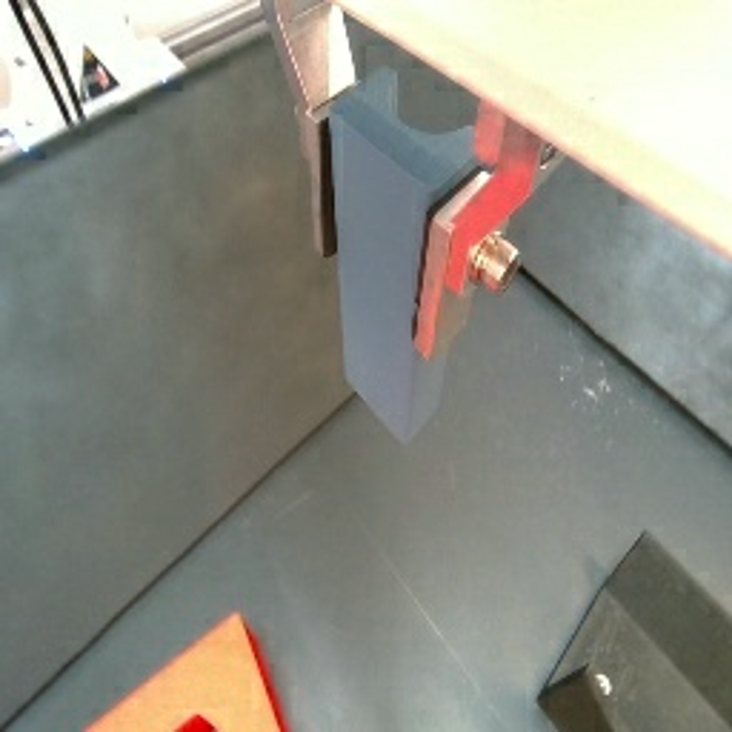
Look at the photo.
Input: Tell me how far into the scene the spot at pixel (527, 298) sits, measured from the camera. In centimeters, please.
Output: 43.5 cm
Input: Identify whichever of the spot at pixel (701, 381) and the spot at pixel (295, 679) lies farther from the camera.
Output: The spot at pixel (701, 381)
Input: In this picture, how far from the camera is the spot at pixel (284, 693)? In centimeters, please.
Output: 28.4 cm
Input: Taking depth into account, what's the distance between the spot at pixel (527, 298) and the spot at pixel (38, 413)? In centimeters, please.
Output: 40.2 cm
